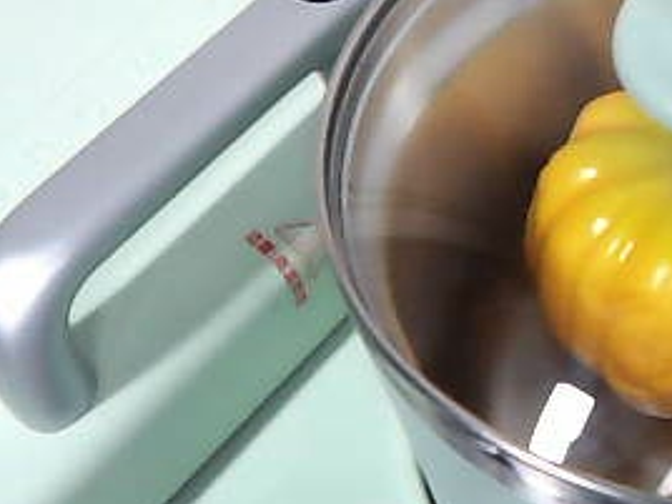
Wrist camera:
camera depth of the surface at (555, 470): 16.0 centimeters
